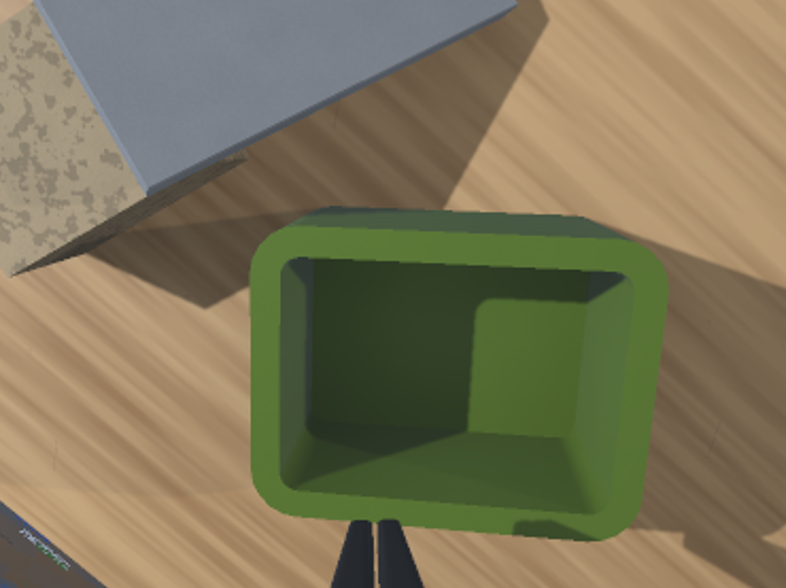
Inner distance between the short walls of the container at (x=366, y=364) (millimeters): 91 mm
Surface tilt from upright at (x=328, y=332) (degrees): 90°
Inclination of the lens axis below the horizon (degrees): 77°
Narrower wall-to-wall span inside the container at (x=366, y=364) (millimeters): 67 mm
